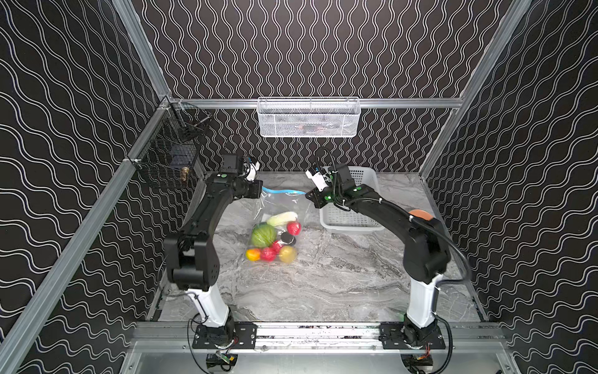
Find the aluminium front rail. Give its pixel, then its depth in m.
(476, 338), 0.772 m
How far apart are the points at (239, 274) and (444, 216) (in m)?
0.96
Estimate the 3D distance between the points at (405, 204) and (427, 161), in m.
0.28
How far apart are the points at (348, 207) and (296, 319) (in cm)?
43.5
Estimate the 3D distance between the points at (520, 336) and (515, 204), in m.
0.40
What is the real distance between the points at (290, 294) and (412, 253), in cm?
49.4
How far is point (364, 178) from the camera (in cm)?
114.3
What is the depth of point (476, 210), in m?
0.88
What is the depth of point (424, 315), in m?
0.62
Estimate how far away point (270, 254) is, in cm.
86.8
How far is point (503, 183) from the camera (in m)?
0.76
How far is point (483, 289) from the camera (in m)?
0.85
